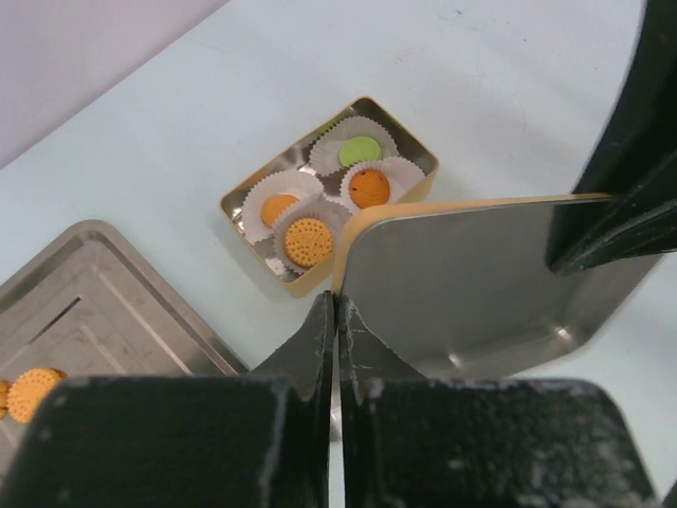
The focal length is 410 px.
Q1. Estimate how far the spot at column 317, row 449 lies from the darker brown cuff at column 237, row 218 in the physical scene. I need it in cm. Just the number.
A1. No darker brown cuff in view

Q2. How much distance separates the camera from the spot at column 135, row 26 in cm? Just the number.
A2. 48.2

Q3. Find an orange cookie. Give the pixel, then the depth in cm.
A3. column 35, row 389, 37.7 centimeters

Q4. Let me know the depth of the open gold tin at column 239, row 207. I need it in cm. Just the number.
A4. 41.3

